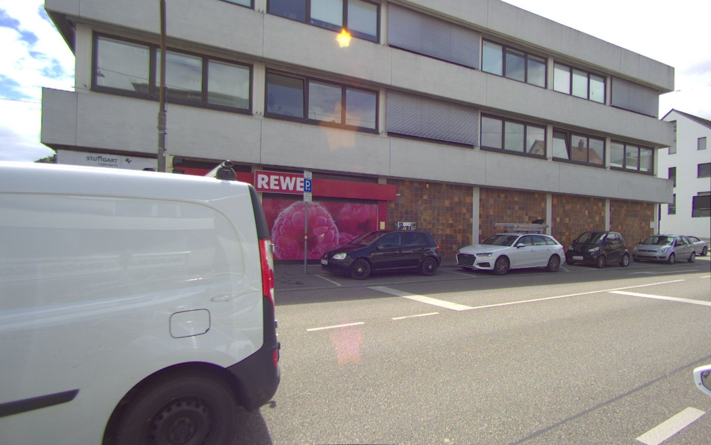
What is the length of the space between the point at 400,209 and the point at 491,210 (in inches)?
212

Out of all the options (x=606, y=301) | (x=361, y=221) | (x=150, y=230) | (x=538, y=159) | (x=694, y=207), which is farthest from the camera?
(x=694, y=207)

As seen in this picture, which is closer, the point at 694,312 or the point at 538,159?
the point at 694,312

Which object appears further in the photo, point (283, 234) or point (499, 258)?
point (499, 258)

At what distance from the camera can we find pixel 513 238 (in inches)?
522

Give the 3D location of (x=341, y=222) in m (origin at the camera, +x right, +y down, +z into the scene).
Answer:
(-0.69, -0.11, 14.86)

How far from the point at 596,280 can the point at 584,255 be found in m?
5.65

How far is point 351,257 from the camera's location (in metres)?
10.8

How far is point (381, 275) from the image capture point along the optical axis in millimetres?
11328

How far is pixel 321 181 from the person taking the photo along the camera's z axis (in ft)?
46.3

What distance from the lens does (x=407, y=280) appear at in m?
10.7

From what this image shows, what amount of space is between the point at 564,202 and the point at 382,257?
48.4ft

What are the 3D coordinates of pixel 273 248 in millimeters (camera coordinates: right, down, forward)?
(-558, 149, 2400)

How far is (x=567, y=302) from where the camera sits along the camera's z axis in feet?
24.3

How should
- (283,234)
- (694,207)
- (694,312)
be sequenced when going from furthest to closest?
(694,207) → (694,312) → (283,234)

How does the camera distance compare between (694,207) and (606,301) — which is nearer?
(606,301)

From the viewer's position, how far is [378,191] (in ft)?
49.8

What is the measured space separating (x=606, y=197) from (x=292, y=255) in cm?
2561

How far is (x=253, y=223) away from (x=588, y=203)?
24116 mm

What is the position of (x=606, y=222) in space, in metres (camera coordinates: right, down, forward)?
(15.31, -0.17, 22.48)

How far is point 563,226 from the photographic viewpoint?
68.1 ft

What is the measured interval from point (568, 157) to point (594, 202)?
3.23m

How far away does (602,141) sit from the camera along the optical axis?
22375 millimetres
